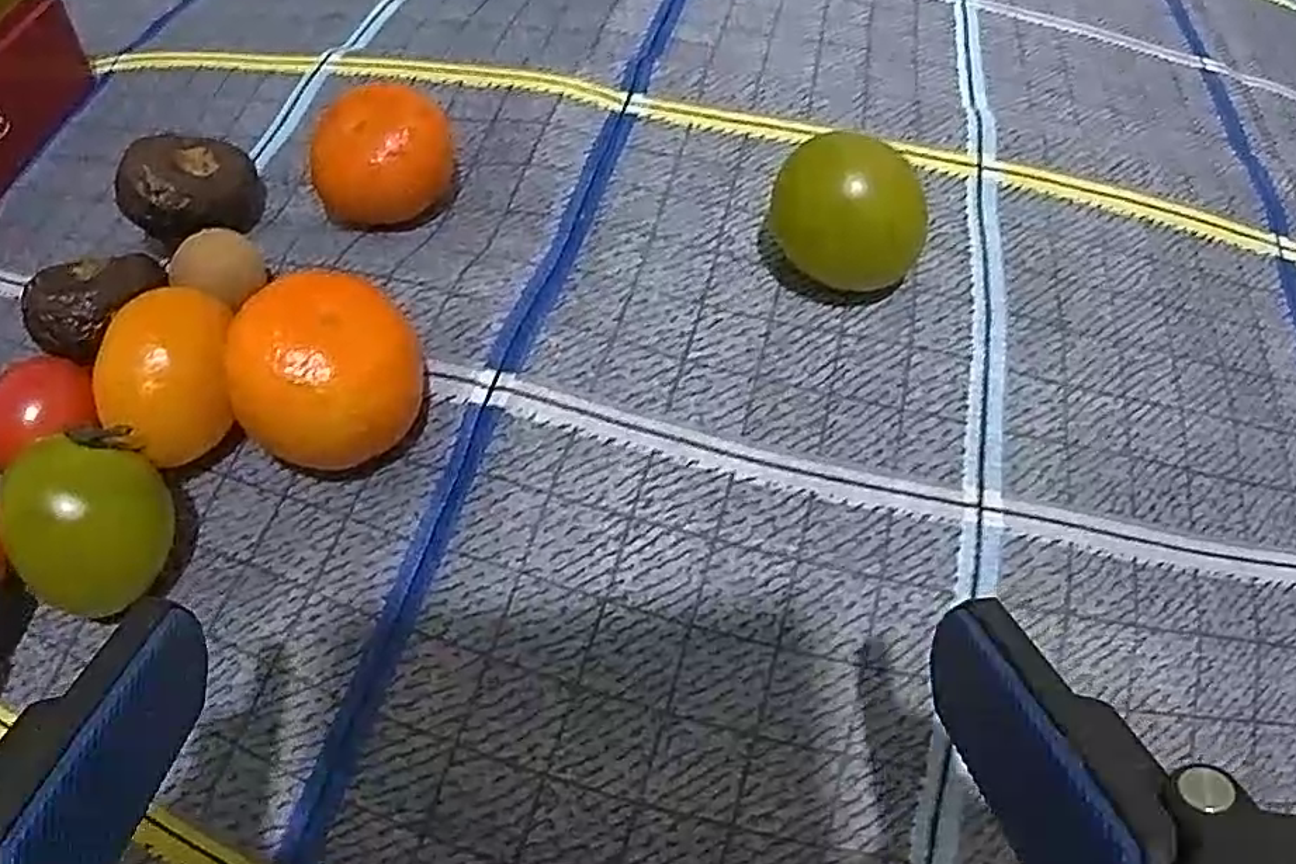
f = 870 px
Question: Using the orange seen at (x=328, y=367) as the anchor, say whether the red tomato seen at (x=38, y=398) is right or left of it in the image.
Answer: left

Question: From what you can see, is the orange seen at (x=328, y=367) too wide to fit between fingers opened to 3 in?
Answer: no

